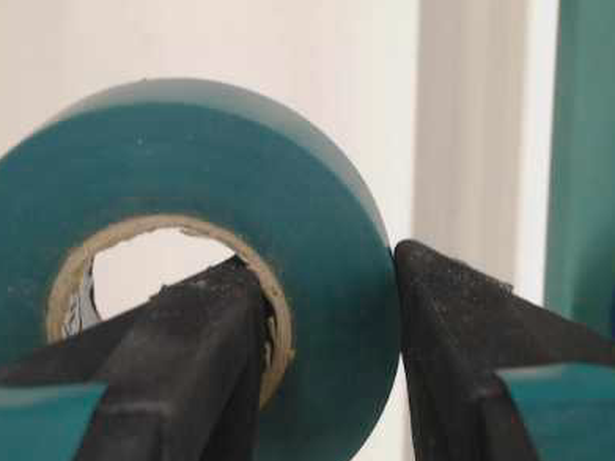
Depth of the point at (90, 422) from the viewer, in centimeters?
8.3
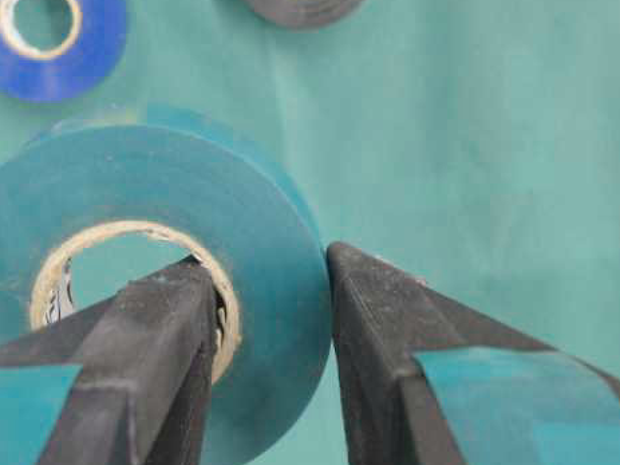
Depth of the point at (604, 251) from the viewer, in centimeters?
43.2
